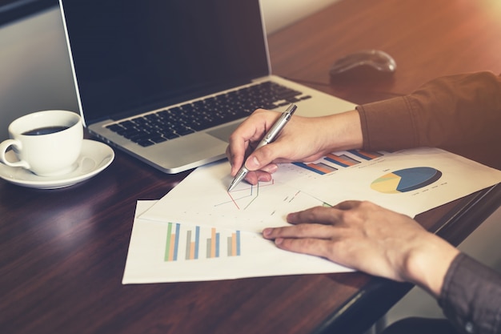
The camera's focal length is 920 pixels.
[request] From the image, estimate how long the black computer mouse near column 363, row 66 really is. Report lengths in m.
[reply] Estimated 0.092 m.
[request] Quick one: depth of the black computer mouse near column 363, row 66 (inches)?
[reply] It's about 49.7 in away.
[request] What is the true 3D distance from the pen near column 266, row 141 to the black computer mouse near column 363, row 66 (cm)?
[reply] That's roughly 30.6 cm.
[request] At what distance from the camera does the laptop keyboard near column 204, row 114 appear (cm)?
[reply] That's 114.5 cm.
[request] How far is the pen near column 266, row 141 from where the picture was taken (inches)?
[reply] 39.9 in from the camera.
